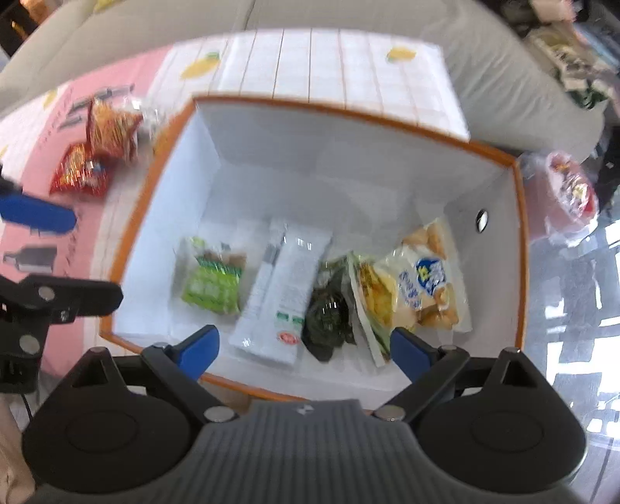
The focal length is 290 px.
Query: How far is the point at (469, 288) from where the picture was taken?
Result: 24.8 cm
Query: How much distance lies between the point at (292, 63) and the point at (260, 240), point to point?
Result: 29.2 cm
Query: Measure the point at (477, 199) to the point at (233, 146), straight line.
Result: 26.1 cm
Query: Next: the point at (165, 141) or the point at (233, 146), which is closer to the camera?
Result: the point at (165, 141)
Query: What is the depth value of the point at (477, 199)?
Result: 25.8 cm
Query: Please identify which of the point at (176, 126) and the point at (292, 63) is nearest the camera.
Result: the point at (176, 126)
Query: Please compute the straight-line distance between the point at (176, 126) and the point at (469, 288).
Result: 30.5 cm
